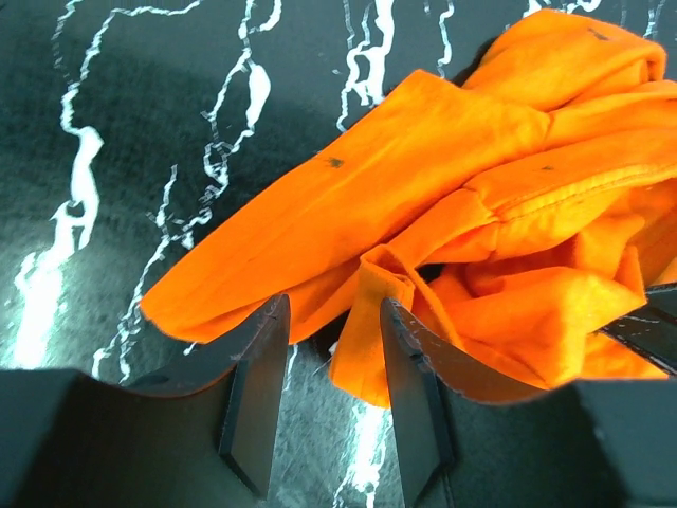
point (x=207, y=356) vs point (x=200, y=243), which is further away
Reply in plain English.
Point (x=200, y=243) is more distant.
What's the z-distance of point (x=47, y=259) from the camera? Reply in plain English.
It's roughly 6.0 inches from the lens.
What depth would a depth sensor at the camera report for point (x=286, y=489)? Reply in plain English.
I'd say 7.6 inches.
checking depth order, point (x=628, y=377) or point (x=421, y=305) nearer the camera? Reply in plain English.
Point (x=421, y=305) is in front.
Is distance camera to point (x=417, y=23) smaller than 5 inches?
No.
In three-dimensional space, how far apart are point (x=207, y=356) and point (x=286, y=489)? Reply in plain English.
It's about 5.3 inches.
